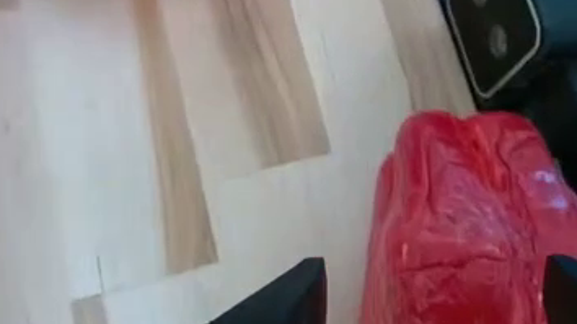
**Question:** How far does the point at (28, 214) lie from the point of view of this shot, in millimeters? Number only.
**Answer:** 176

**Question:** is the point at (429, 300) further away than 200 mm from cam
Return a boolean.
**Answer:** False

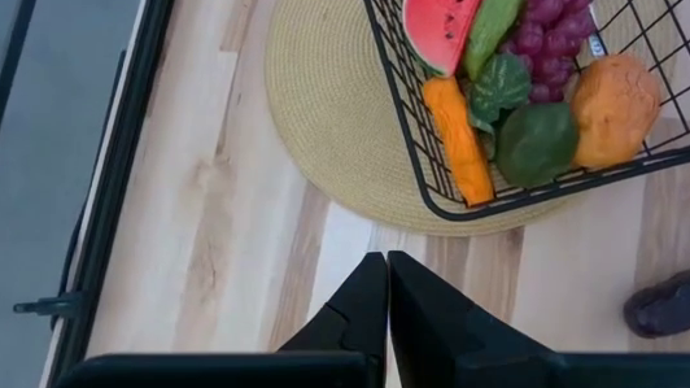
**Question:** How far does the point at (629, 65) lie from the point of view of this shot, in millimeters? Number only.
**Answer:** 315

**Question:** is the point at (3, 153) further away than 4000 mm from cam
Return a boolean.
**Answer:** False

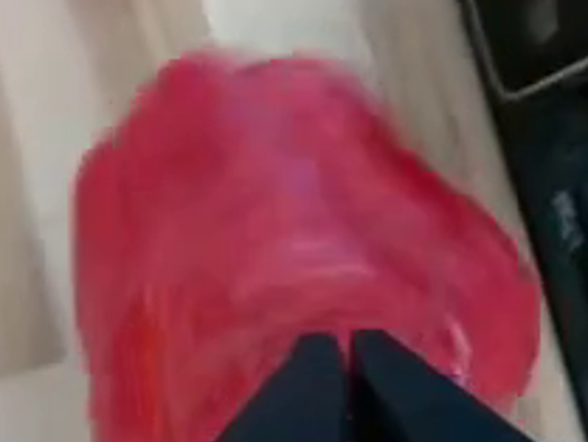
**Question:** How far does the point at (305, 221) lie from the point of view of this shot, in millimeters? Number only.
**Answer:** 131

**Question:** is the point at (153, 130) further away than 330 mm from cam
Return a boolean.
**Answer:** False

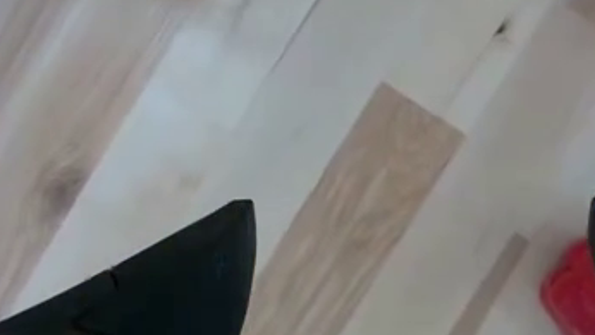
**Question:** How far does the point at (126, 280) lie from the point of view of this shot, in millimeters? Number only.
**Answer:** 76

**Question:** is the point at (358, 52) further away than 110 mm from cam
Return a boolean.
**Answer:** True

